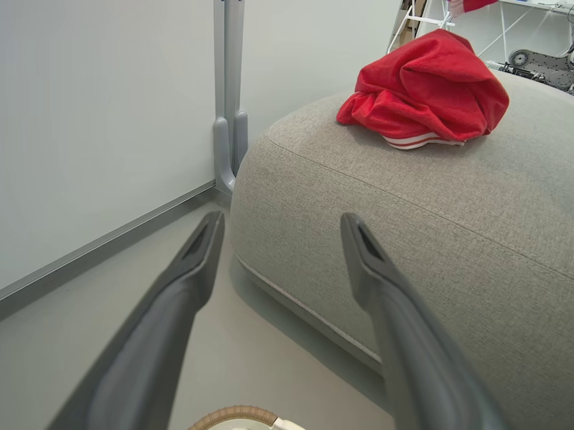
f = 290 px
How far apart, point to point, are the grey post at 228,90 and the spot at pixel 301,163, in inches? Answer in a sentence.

Taking depth into account, the grey post at 228,90 and the spot at pixel 301,163 are 15.3in apart.

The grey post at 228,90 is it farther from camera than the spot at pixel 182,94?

yes

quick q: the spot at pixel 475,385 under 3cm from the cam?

no

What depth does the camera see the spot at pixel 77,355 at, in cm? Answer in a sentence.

From where the picture was taken, the spot at pixel 77,355 is about 43.5cm away.

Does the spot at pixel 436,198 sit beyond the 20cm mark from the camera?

yes

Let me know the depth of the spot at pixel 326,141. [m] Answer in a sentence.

In this image, the depth of the spot at pixel 326,141 is roughly 0.373m.

